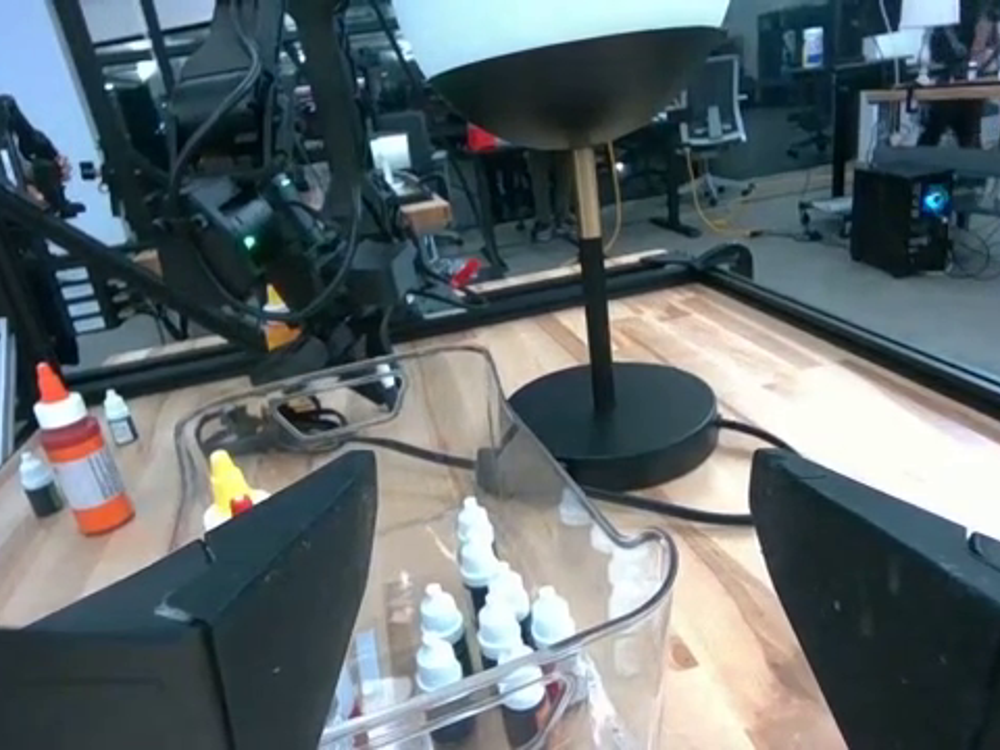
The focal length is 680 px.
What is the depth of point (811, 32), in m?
3.857
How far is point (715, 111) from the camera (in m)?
3.772
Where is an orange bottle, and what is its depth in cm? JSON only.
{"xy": [71, 438], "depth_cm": 43.8}
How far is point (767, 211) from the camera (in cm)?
428.6
